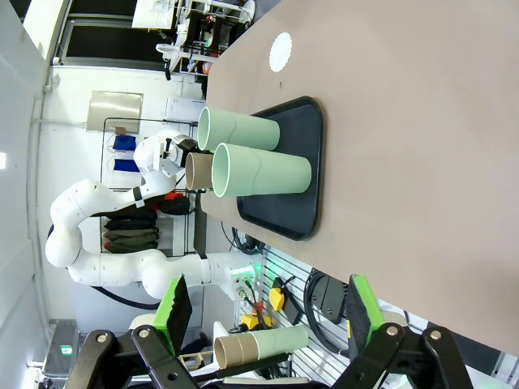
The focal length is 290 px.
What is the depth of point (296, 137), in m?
0.553
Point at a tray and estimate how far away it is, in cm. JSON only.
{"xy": [289, 215], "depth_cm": 57.5}
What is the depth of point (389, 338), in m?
0.090
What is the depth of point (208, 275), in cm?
96.3
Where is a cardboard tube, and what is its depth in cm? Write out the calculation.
Location: (199, 164)
Endpoints: (199, 154), (199, 188)
Size in pixels = 188 − 154 = 34 px
True size ≈ 7.7 cm
Distance = focal length × true size / size in pixels = 290 × 7.7 / 34 = 65.7 cm
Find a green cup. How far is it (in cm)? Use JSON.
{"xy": [244, 170], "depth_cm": 44.1}
